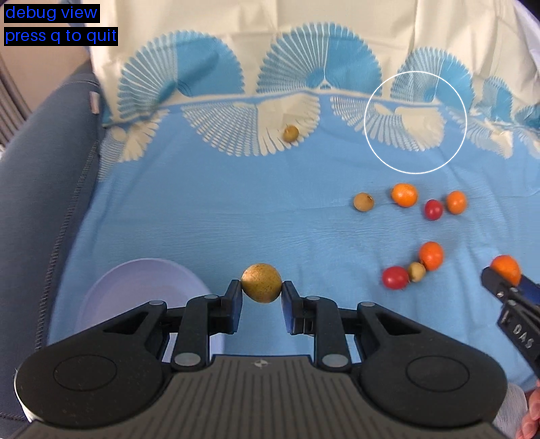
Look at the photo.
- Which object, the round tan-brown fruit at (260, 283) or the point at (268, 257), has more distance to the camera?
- the point at (268, 257)
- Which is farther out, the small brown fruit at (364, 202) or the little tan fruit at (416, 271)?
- the small brown fruit
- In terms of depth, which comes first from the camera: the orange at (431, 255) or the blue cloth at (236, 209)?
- the orange
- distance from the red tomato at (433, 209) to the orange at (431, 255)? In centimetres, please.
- 8.1 centimetres
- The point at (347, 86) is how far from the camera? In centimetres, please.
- 43.2 centimetres
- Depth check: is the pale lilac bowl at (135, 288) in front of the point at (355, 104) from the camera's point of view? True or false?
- true
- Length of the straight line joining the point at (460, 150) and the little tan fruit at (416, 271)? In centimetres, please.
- 31.7 centimetres
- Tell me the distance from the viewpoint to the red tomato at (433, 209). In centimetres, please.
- 30.0 centimetres
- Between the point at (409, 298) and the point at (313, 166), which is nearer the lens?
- the point at (409, 298)
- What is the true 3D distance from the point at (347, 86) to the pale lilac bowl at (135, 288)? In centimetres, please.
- 51.0 centimetres
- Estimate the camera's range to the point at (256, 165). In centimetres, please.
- 37.4 centimetres
